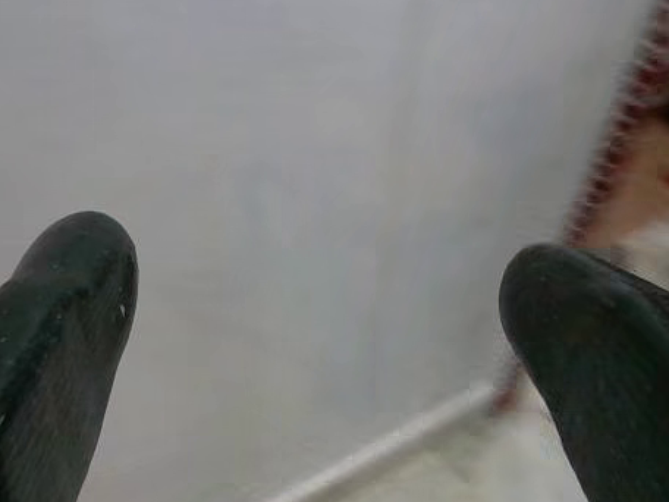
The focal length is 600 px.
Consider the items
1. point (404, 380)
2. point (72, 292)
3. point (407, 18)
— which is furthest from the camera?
point (404, 380)

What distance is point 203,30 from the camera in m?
0.370

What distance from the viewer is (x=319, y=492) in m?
0.860

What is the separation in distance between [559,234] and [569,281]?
2.494ft

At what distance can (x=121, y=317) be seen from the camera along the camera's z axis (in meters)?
0.091

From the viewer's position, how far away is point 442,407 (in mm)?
942

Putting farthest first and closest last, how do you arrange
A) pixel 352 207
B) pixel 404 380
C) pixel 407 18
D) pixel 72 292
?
pixel 404 380
pixel 352 207
pixel 407 18
pixel 72 292

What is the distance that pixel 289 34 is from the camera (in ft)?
1.340

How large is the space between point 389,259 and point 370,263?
1.08 inches

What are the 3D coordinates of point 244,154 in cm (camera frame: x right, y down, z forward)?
(-6.8, -7.3, 44.7)

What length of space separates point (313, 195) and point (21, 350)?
0.462 meters

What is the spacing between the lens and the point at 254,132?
44.1cm

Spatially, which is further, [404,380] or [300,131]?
[404,380]

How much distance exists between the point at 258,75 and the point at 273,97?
23 millimetres

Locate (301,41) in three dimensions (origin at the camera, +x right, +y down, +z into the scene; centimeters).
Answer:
(-2.3, -14.8, 41.8)

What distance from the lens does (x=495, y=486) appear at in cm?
91.9

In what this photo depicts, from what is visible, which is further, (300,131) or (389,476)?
(389,476)

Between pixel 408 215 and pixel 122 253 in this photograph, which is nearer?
pixel 122 253

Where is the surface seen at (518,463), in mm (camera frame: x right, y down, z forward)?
(278, 321, 947)

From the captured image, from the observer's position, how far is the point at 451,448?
0.954m

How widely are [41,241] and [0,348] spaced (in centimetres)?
2.8

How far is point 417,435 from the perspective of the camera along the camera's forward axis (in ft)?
3.039

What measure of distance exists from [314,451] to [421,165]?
1.441 ft
